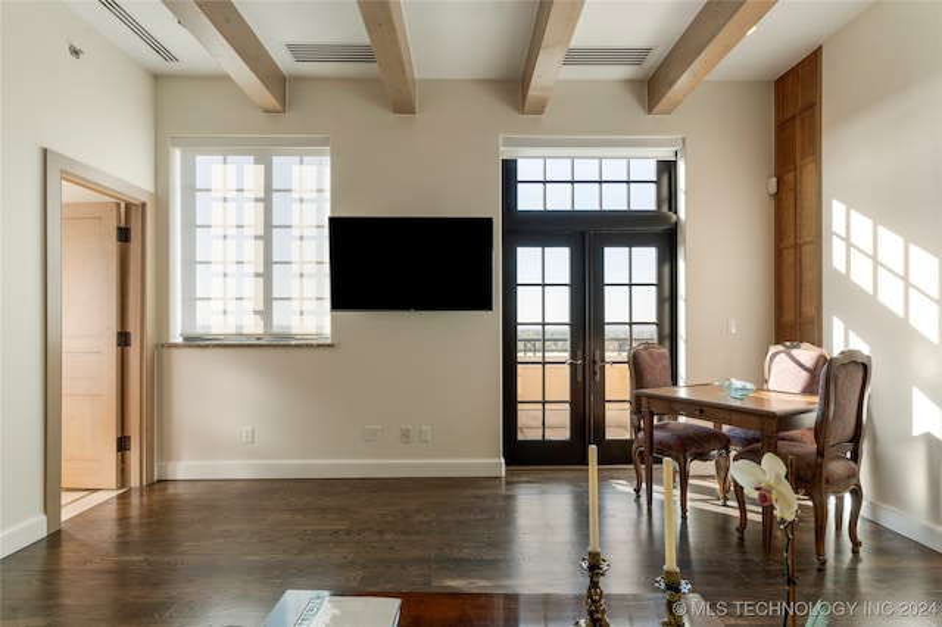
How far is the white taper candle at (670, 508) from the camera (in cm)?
103.5
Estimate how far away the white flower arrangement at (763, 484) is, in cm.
99.4
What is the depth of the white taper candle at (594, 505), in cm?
112.7
